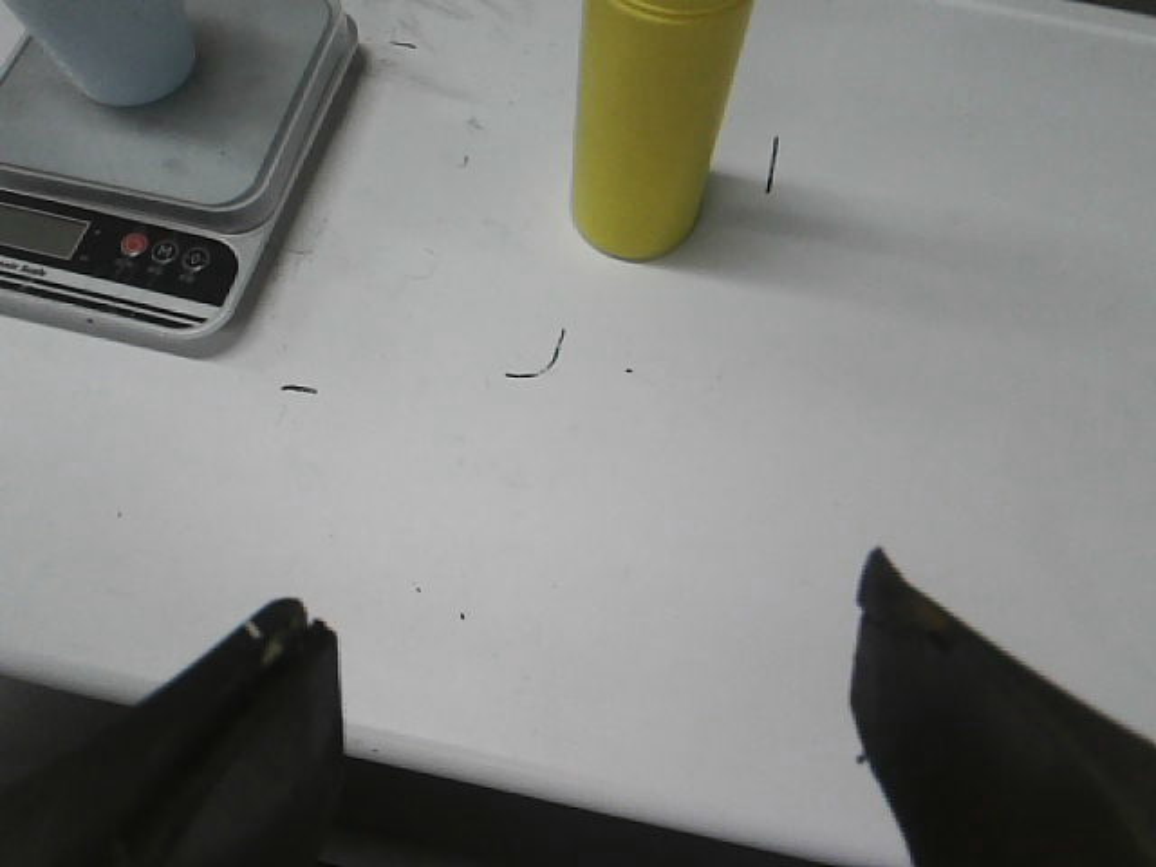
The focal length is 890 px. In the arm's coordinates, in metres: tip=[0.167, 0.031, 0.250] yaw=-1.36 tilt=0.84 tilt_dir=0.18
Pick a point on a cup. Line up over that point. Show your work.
Cup: pixel (127, 53)
Going straight down, the gripper lands at: (578, 801)
Gap right in the image ≈ -0.187 m
Gap up in the image ≈ 0.287 m
Image right, in the arm's axes = (cos(yaw), sin(yaw)) = (cos(-1.36), sin(-1.36)) = (0.209, -0.978)
Image up, in the arm's axes = (-sin(yaw), cos(yaw)) = (0.978, 0.209)
Move = gap right × image right + gap up × image up = -0.187 × (0.209, -0.978) + 0.287 × (0.978, 0.209) = (0.242, 0.243) m
Target = tip + move = (0.167, 0.031) + (0.242, 0.243) = (0.409, 0.274) m
Distance to move = √(0.242² + 0.243²) = 0.343 m
Already lined up (within 0.02 m)? 0.343 ≥ 0.02, so no
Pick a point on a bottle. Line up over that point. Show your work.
Bottle: pixel (660, 58)
Going straight down, the gripper lands at: (578, 801)
Gap right in the image ≈ 0.034 m
Gap up in the image ≈ 0.246 m
Image right, in the arm's axes = (cos(yaw), sin(yaw)) = (cos(-1.36), sin(-1.36)) = (0.209, -0.978)
Image up, in the arm's axes = (-sin(yaw), cos(yaw)) = (0.978, 0.209)
Move = gap right × image right + gap up × image up = 0.034 × (0.209, -0.978) + 0.246 × (0.978, 0.209) = (0.248, 0.018) m
Target = tip + move = (0.167, 0.031) + (0.248, 0.018) = (0.415, 0.049) m
Distance to move = √(0.248² + 0.018²) = 0.249 m
Already lined up (within 0.02 m)? 0.249 ≥ 0.02, so no
